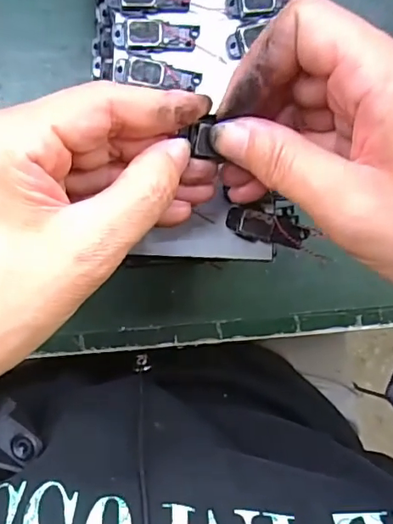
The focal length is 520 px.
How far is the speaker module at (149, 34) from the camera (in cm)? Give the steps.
Endpoints: (111, 33), (199, 34)
True span ≈ 4.1 cm
Apparent span = √((199 − 111)² + (34 − 33)²) = 88 px
Distance = focal length × true span ÷ apparent span = 520 × 4.1 ÷ 88 = 24.2 cm
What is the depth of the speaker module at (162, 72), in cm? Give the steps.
Endpoints: (113, 67), (201, 80)
True span ≈ 4.2 cm
Apparent span = √((201 − 113)² + (80 − 67)²) = 89 px
Distance = focal length × true span ÷ apparent span = 520 × 4.2 ÷ 89 = 24.5 cm
